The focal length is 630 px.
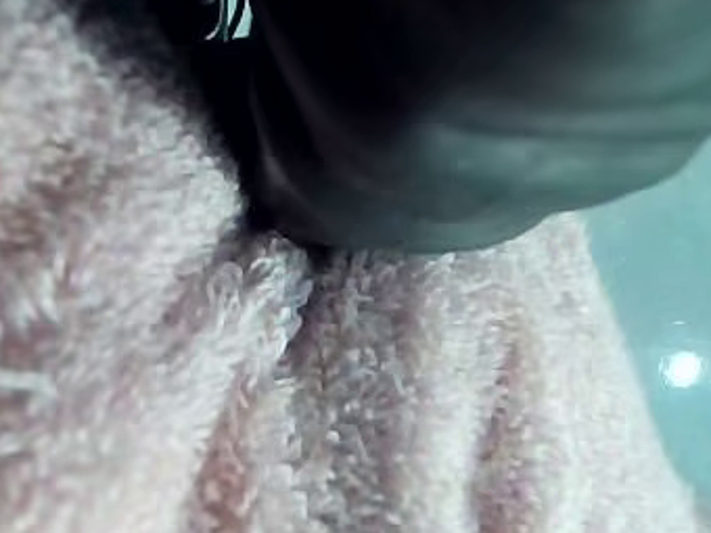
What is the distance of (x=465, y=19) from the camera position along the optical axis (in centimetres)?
6.1

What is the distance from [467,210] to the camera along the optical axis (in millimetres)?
75

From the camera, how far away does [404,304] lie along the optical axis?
0.075 meters

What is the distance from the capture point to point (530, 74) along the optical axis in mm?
65

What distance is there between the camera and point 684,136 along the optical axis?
0.075m

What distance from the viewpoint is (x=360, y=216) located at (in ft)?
0.225

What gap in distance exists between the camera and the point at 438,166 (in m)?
0.073

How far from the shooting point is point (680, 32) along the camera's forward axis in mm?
60

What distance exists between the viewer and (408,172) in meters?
0.073
